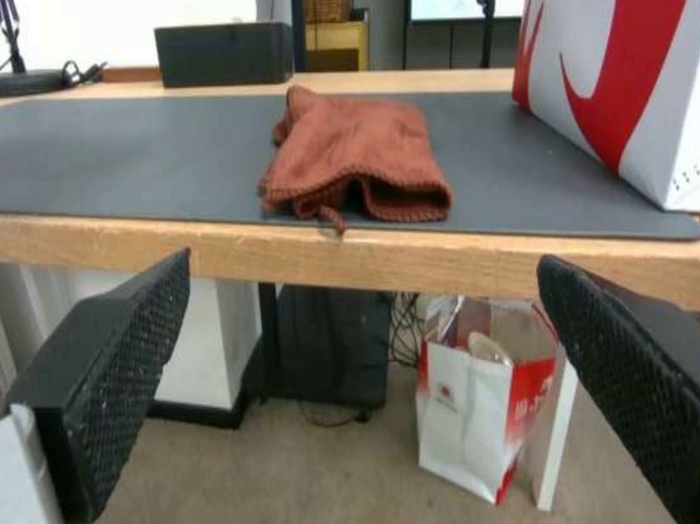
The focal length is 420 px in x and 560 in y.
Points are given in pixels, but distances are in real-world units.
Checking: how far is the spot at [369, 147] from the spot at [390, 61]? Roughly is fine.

248 centimeters.

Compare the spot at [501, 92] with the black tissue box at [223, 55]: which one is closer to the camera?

The spot at [501, 92].

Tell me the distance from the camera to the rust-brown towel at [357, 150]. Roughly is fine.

24 centimeters.

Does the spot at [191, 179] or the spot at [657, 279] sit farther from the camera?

The spot at [191, 179].

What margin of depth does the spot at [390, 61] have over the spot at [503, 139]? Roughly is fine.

219 centimeters.

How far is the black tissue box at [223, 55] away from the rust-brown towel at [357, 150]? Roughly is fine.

56 centimeters.

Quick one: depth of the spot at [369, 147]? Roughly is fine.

25 centimeters.

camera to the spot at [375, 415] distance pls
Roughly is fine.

117 centimeters.

